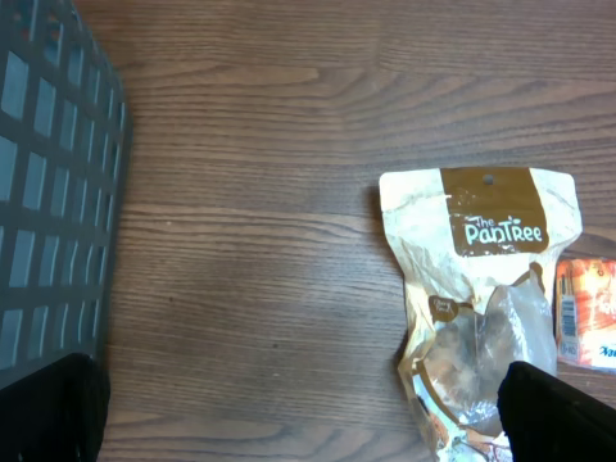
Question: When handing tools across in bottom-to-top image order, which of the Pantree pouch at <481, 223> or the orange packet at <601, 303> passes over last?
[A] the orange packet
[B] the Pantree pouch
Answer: B

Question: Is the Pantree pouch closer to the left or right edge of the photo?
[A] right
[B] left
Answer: A

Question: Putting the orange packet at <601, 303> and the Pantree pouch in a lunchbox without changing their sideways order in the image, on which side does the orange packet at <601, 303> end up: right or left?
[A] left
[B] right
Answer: B

